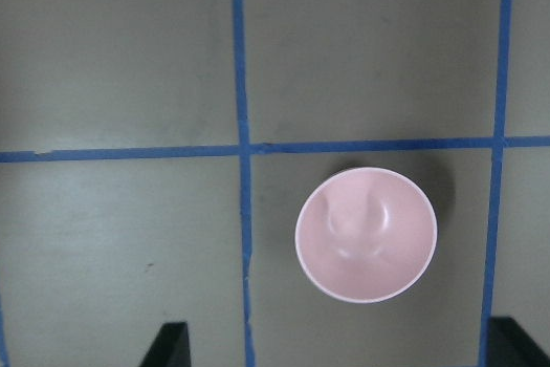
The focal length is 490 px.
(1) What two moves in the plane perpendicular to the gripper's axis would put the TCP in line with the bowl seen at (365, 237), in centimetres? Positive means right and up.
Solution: (4.8, -5.1)
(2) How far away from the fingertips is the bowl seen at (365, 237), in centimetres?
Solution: 30.5
